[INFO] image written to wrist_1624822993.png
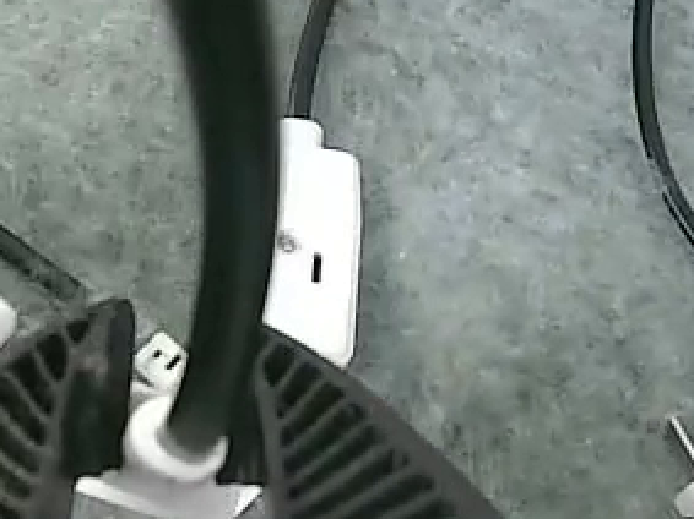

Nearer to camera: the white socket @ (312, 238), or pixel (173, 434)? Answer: Pixel (173, 434)
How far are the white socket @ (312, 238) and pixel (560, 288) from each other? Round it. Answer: ~6 centimetres
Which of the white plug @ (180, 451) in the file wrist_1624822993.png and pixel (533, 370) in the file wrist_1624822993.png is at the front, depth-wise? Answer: The white plug @ (180, 451) in the file wrist_1624822993.png
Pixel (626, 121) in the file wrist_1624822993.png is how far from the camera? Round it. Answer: ~27 centimetres
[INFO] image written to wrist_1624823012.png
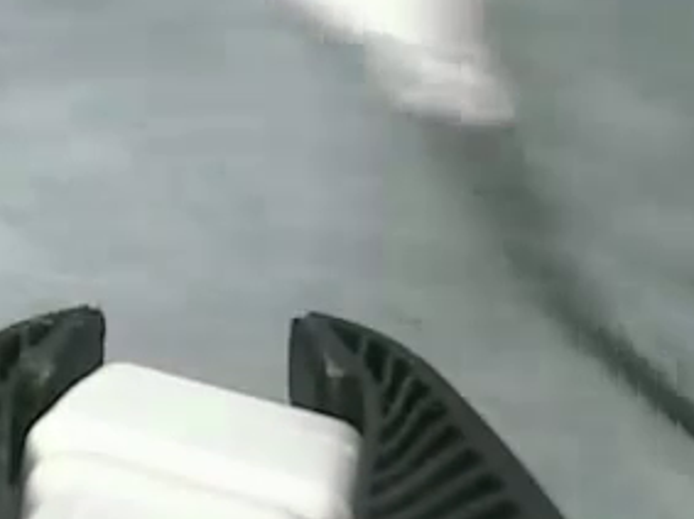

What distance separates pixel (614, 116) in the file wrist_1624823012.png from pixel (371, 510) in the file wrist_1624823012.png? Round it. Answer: ~15 centimetres
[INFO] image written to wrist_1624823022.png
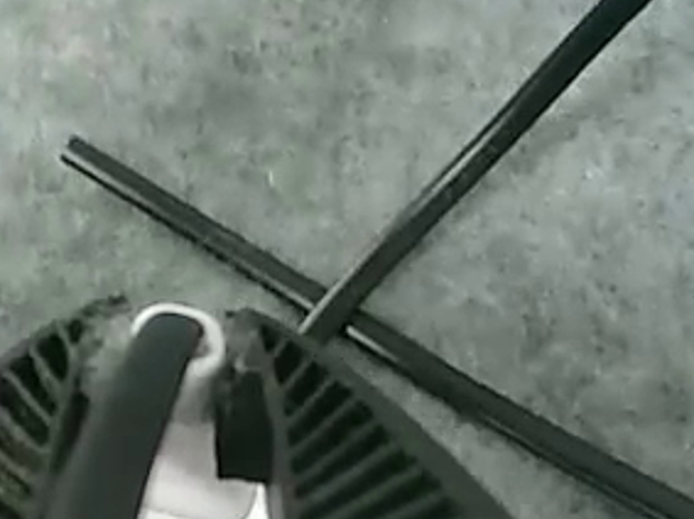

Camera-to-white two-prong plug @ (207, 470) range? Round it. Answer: ~12 centimetres
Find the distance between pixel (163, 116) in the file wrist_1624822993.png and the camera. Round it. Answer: ~25 centimetres
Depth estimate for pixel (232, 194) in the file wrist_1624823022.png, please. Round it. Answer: ~19 centimetres
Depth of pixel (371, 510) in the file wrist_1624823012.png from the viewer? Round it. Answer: ~10 centimetres
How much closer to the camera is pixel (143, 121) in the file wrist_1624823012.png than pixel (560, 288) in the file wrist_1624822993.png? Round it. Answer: 4 centimetres
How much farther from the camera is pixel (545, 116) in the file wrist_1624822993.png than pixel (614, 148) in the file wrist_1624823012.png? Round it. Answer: 4 centimetres
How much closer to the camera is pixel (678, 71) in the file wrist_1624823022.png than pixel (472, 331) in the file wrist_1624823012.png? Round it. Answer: 5 centimetres
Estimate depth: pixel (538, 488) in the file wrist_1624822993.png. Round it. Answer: ~25 centimetres
